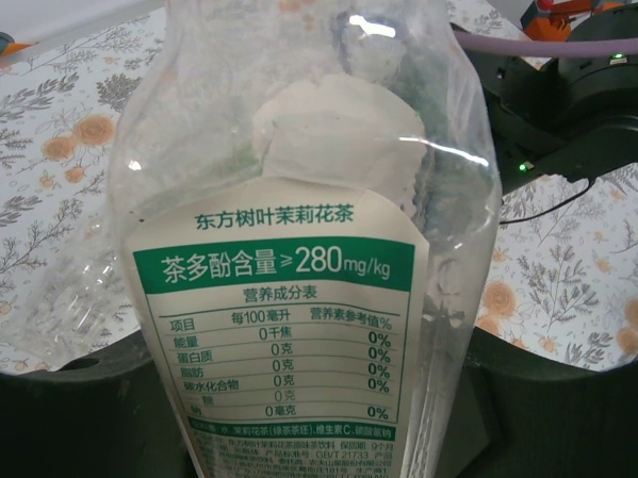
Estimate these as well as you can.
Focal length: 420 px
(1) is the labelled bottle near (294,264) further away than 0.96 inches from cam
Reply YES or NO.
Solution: YES
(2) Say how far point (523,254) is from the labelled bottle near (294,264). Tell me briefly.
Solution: Roughly 20 inches in a straight line.
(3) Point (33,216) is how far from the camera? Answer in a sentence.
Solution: Point (33,216) sits about 16 inches away.
